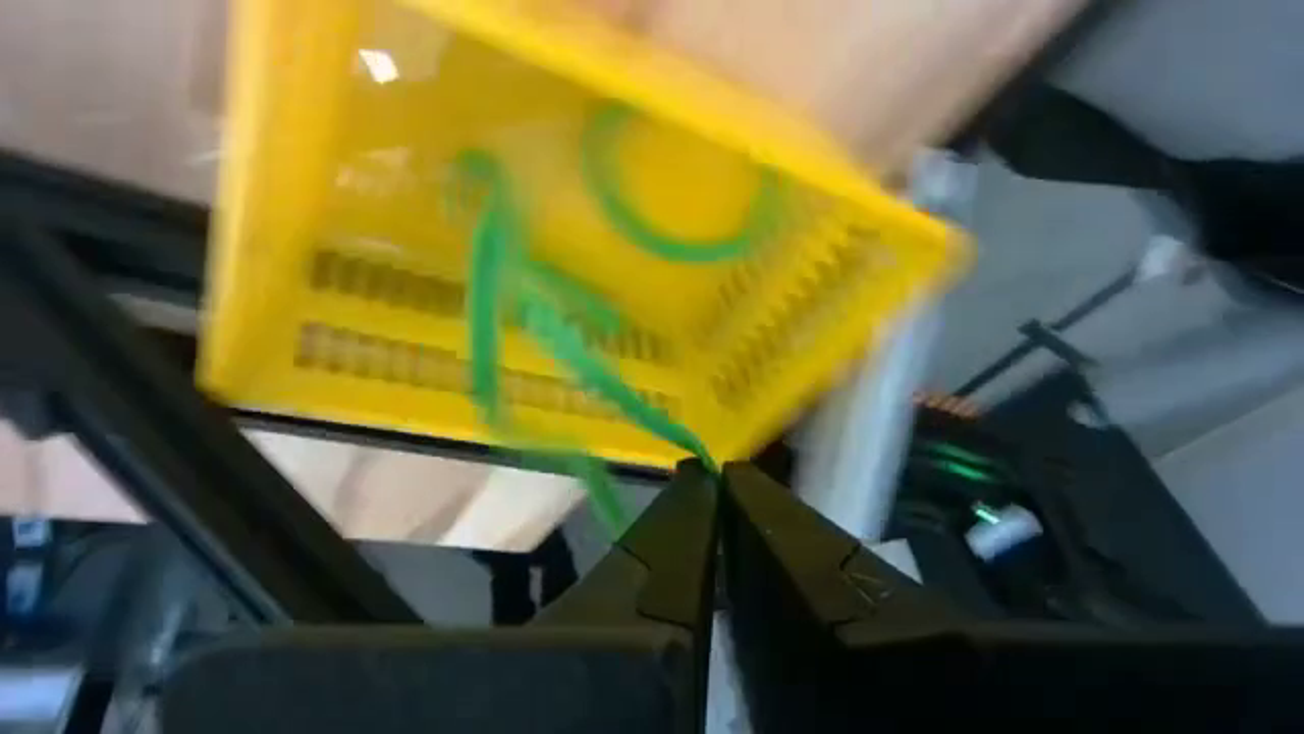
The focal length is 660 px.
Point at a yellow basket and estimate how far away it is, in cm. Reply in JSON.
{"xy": [382, 88], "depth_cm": 15.9}
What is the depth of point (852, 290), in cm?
18.1
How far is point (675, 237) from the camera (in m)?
0.21
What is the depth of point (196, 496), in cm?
13.6
